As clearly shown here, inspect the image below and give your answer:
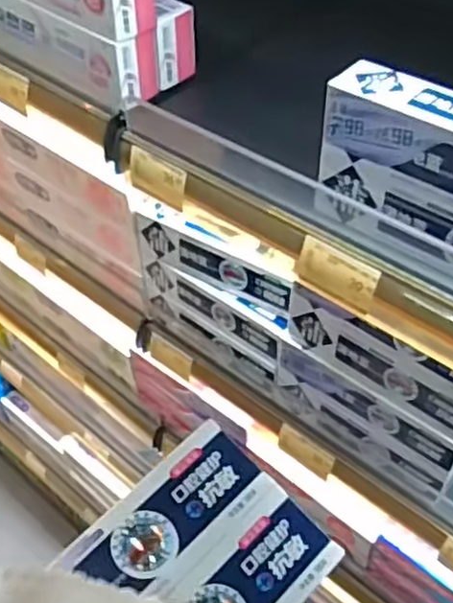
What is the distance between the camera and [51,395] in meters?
1.338

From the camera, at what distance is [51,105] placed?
681 millimetres

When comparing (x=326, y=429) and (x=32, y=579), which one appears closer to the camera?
(x=32, y=579)

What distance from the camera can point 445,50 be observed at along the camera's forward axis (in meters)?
0.750

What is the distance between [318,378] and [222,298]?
12.8 centimetres

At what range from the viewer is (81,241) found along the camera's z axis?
82.3 centimetres

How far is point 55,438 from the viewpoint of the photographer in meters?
1.398

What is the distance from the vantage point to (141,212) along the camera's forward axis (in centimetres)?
69.4

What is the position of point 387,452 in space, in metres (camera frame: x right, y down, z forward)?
(0.151, 0.143, 0.623)

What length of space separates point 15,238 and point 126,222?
0.287m

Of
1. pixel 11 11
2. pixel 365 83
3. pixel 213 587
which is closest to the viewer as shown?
pixel 213 587

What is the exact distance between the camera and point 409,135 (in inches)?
16.92

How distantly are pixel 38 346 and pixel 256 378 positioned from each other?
607 mm

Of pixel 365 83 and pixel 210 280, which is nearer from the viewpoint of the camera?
pixel 365 83

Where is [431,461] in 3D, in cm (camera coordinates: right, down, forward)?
(18.1, 14.3, 58.7)

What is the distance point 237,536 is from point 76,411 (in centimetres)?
99.7

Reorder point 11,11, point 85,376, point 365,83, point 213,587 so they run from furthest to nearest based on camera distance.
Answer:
point 85,376
point 11,11
point 365,83
point 213,587

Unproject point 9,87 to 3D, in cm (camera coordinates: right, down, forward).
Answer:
(-21.9, -21.2, 70.4)

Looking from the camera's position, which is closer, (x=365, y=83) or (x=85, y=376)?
(x=365, y=83)

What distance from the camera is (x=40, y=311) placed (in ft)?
3.561

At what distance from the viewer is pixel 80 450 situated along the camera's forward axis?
52.62 inches

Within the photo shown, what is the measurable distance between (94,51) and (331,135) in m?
0.251

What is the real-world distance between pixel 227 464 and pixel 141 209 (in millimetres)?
403
